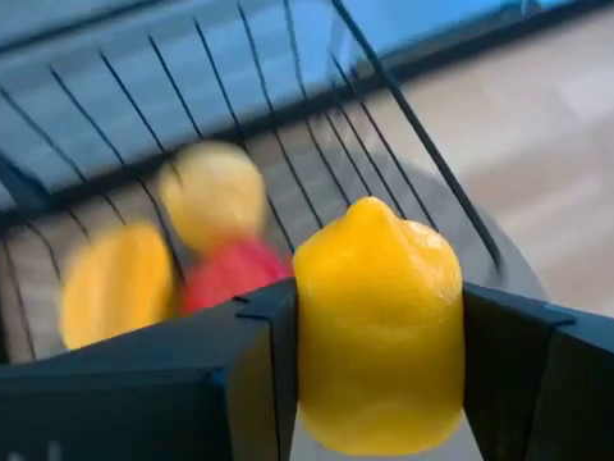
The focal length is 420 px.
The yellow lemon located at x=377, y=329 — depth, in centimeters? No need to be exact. It's about 9 centimeters away.
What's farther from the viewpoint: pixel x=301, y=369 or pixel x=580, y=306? It would be pixel x=580, y=306.
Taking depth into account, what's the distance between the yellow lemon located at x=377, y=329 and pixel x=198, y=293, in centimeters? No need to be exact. Roughly 19 centimeters.
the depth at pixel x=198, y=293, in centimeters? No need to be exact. It's about 26 centimeters away.
